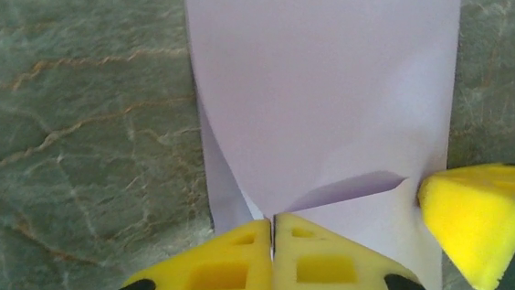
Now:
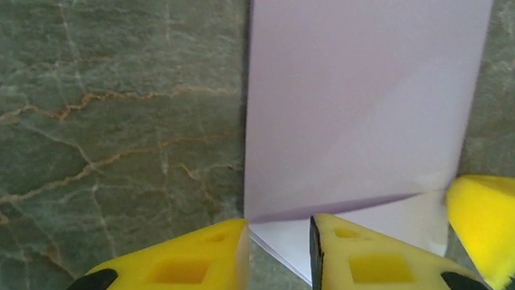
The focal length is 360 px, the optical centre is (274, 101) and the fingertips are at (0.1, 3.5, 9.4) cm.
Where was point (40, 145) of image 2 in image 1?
out of view
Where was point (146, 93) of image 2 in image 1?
[101, 58]
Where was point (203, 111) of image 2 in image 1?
[164, 73]
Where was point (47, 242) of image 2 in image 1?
[18, 215]
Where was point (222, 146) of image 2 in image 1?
[189, 109]
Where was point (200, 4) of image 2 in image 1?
out of view
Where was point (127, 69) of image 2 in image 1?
[77, 34]
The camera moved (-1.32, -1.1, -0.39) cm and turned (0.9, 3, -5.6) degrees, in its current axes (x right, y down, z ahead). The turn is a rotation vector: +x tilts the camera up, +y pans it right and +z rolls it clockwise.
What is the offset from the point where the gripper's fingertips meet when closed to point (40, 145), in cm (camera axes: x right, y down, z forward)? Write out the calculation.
In image 1: out of view, so can't triangulate
Estimated depth ≈ 7.7 cm
Right of the camera = (x − centre x) × depth / focal length = (40 − 274) × 7.7 / 360 = -5.0 cm
Down from the camera = (y − centre y) × depth / focal length = (145 − 101) × 7.7 / 360 = 0.9 cm
From the fingertips = (right, down, depth) − fingertips = (-5.0, 0.9, 7.7) − (0.1, 3.5, 9.4) = (-5.1, -2.6, -1.7) cm
Between the fingers? no
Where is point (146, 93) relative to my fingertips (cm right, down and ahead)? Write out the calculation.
In image 1: (101, 58)
Lens distortion: small
Without the rotation = (101, 58) rotated by (-0.9, -3, 5.6) degrees = (83, 45)
Parallax in x = 83 − 146 = -63 px
Pixels from centre = 83 − 274 = -191 px
Depth = (focal length × move right − pixels from centre × move ahead) / parallax = (360 × (-1.32) − (-191) × (-0.39)) / (-63) = (-475.2 − 74.49) / (-63) = -549.69 / (-63) = 8.7 cm
Right of the camera = (x − centre x) × depth / focal length = (146 − 274) × 8.7 / 360 = -3.1 cm
Down from the camera = (y − centre y) × depth / focal length = (93 − 101) × 8.7 / 360 = -0.2 cm
From the fingertips = (right, down, depth) − fingertips = (-3.1, -0.2, 8.7) − (0.1, 3.5, 9.4) = (-3.2, -3.7, -0.7) cm
Between the fingers? no
